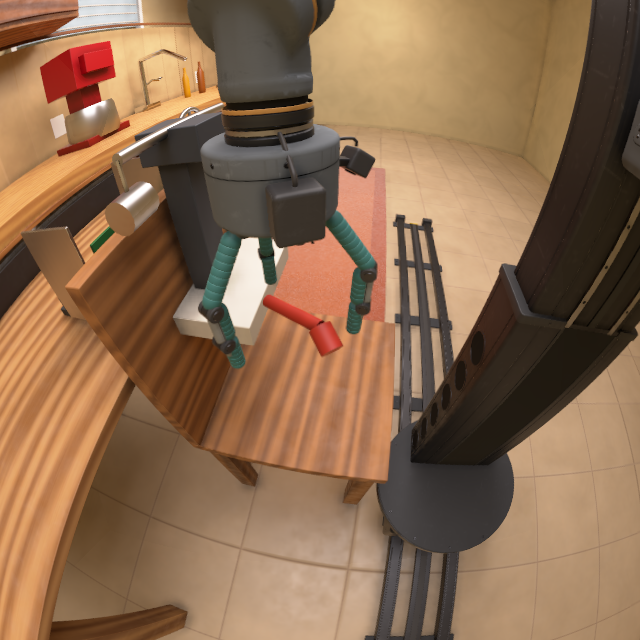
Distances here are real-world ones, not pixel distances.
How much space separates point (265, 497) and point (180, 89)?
9.609 ft

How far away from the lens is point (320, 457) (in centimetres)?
61.0

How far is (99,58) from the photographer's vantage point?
0.740 m

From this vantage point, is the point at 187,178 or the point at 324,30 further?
the point at 324,30

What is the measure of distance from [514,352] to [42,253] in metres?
0.781

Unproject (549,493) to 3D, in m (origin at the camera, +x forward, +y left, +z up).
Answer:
(0.873, -0.925, -0.699)

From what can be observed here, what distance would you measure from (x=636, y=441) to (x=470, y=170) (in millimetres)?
3259

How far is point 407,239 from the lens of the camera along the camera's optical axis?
199.2cm

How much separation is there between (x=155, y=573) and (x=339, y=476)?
2.725 ft

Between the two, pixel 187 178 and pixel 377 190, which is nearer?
pixel 187 178

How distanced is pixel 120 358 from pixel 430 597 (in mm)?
1113

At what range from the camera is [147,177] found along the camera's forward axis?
1.827ft

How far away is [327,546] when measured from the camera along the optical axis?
83.3cm

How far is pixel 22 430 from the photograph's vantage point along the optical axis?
352 millimetres

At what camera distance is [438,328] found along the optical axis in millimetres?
1460

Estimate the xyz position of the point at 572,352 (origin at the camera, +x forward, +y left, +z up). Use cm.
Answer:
(37.0, -39.2, -5.0)

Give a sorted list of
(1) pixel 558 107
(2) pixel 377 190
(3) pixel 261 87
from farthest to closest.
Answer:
(1) pixel 558 107 → (2) pixel 377 190 → (3) pixel 261 87

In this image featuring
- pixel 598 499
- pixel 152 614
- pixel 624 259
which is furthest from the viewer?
pixel 598 499

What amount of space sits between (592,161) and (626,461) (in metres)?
1.647

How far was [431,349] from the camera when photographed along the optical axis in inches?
53.02

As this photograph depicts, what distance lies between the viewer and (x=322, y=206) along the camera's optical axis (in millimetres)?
172

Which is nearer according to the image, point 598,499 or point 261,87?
point 261,87

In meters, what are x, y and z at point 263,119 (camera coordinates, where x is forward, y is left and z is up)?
(0.157, 0.034, 0.120)
